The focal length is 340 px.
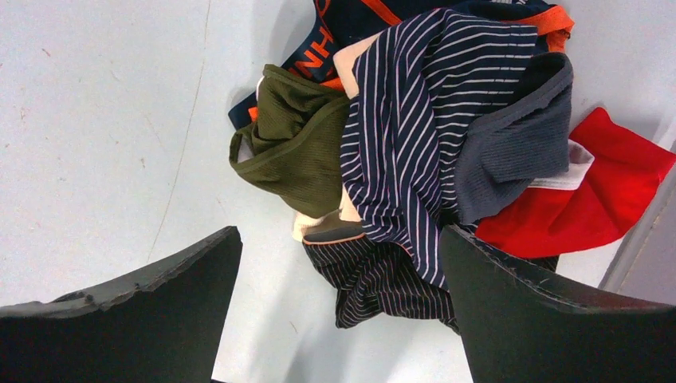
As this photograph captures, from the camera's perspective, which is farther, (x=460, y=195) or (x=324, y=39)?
(x=324, y=39)

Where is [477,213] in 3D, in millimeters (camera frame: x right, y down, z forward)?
(91, 13, 227)

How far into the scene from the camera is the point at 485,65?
19.2cm

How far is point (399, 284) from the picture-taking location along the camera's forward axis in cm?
27.8

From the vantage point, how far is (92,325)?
6.1 cm

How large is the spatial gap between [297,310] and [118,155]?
212mm

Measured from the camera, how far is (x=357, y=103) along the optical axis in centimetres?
22.5

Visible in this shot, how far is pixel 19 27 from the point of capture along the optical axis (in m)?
0.268

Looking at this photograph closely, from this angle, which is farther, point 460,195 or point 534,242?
point 534,242

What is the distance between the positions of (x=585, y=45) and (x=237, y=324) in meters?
0.411

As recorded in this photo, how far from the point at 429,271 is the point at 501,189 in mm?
80

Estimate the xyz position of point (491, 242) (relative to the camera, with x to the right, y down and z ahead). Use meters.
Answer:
(0.118, 0.039, 0.268)

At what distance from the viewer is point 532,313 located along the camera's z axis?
78 millimetres

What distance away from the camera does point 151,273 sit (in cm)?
9.3

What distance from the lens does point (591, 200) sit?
261mm

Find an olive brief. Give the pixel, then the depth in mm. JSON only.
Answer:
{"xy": [297, 147], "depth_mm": 268}

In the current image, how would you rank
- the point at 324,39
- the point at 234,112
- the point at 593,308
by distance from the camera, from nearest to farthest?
the point at 593,308 < the point at 324,39 < the point at 234,112

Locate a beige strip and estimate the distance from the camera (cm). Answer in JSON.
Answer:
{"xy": [315, 226], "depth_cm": 29.6}

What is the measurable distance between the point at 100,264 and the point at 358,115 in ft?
0.885
